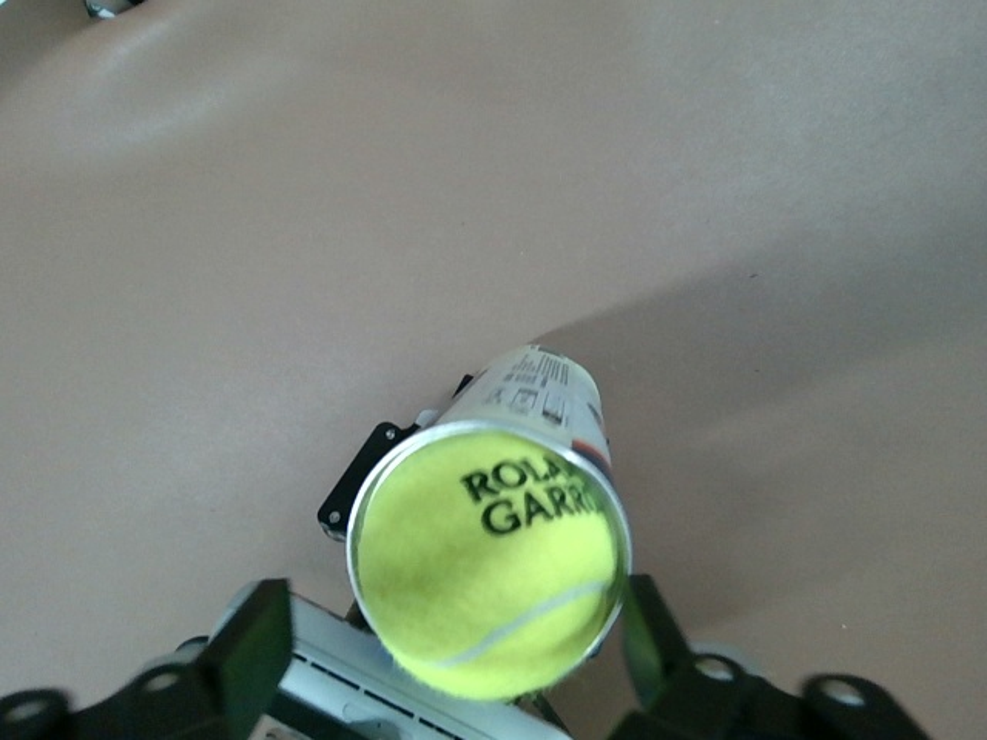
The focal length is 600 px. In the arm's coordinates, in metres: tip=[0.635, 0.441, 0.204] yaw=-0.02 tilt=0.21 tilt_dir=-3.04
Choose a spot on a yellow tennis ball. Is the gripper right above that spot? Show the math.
Yellow tennis ball: pixel (485, 554)
Where the gripper would land: (457, 589)
Offset right in the image: about 0.014 m
Offset up in the image: about 0.023 m
Image right, in the arm's axes = (cos(yaw), sin(yaw)) = (cos(-0.02), sin(-0.02)) = (1.000, -0.020)
Image up, in the arm's axes = (-sin(yaw), cos(yaw)) = (0.020, 1.000)
Move = offset right * image right + offset up * image up = 0.014 * (1.000, -0.020) + 0.023 * (0.020, 1.000) = (0.014, 0.023) m
New position = tip + move = (0.635, 0.441) + (0.014, 0.023) = (0.649, 0.464) m
Length of the move = sqrt(0.014^2 + 0.023^2) = 0.027 m
Lined up (within 0.02 m)? 0.027 >= 0.02, so no
